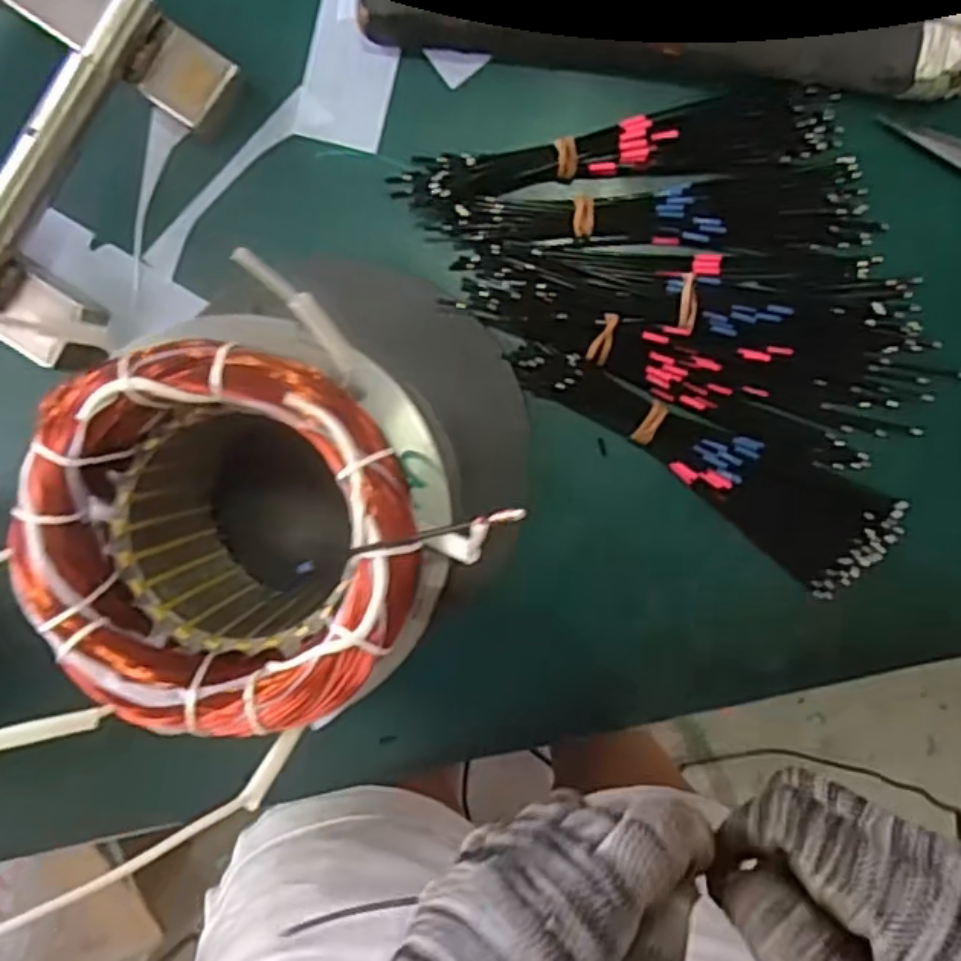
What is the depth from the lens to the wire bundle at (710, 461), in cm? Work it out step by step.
Edges: (511, 364), (902, 536)
Actual size across the line of sight ≈ 21.5 cm
Size in pixels = sqrt((902 - 511)^2 + (536 - 364)^2) = 427 px
Focal length ≈ 850 px
Distance from the camera = focal length * actual size / size in pixels = 850 * 21.5 / 427 = 42.8 cm
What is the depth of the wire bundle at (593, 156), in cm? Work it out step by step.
Edges: (388, 182), (835, 107)
Actual size across the line of sight ≈ 22.4 cm
Size in pixels = sqrt((835 - 388)^2 + (182 - 107)^2) = 453 px
Distance from the camera = focal length * actual size / size in pixels = 850 * 22.4 / 453 = 42.0 cm
